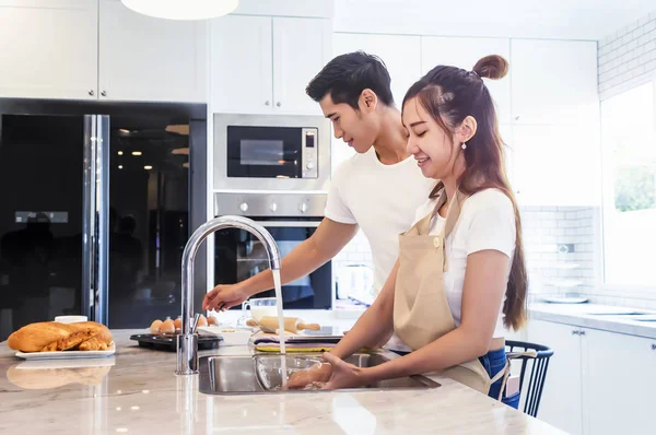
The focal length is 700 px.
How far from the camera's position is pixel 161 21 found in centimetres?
356

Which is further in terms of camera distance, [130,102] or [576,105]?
[576,105]

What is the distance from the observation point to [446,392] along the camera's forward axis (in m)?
1.18

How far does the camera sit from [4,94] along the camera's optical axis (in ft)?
11.4

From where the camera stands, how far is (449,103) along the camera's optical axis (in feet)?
4.87

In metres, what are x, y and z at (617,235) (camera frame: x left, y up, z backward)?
(-1.86, -0.12, -4.46)

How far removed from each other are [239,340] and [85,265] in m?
1.69

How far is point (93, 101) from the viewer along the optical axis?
355cm

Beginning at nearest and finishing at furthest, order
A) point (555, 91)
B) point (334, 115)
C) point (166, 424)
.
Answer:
point (166, 424), point (334, 115), point (555, 91)

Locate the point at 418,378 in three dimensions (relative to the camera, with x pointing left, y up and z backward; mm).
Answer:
(-174, -311, -1341)

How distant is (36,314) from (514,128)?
2952mm

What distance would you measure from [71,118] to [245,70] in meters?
0.92

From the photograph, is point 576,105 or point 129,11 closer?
point 129,11

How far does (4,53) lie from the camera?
3.48m

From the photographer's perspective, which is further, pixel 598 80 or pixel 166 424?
pixel 598 80

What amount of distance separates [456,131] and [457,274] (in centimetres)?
31

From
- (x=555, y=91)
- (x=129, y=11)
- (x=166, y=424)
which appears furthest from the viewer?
(x=555, y=91)

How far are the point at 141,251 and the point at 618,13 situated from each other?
300 centimetres

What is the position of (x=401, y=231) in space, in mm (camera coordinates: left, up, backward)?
(-204, -38, -1920)

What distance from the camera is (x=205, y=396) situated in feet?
3.76

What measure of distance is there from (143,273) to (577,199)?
2726 mm

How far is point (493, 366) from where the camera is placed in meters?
1.42

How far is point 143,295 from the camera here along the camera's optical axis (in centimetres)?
344
